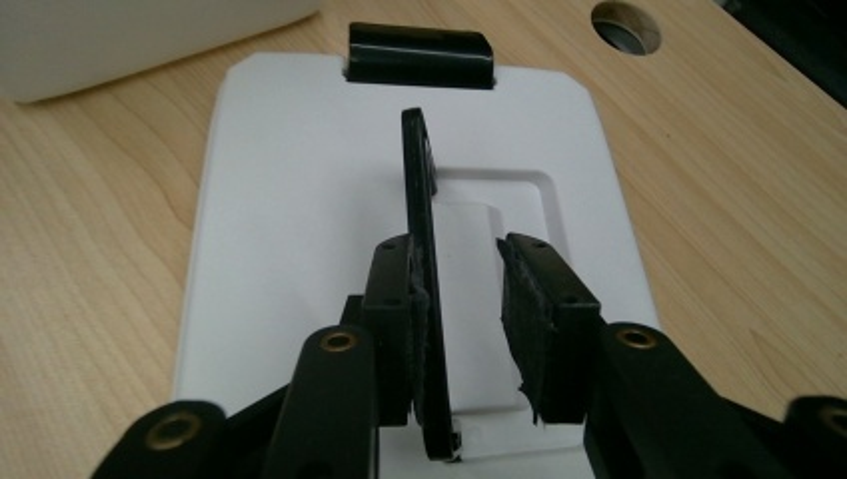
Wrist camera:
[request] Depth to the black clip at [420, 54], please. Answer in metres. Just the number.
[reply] 0.198
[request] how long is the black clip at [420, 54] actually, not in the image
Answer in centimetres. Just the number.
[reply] 6.7
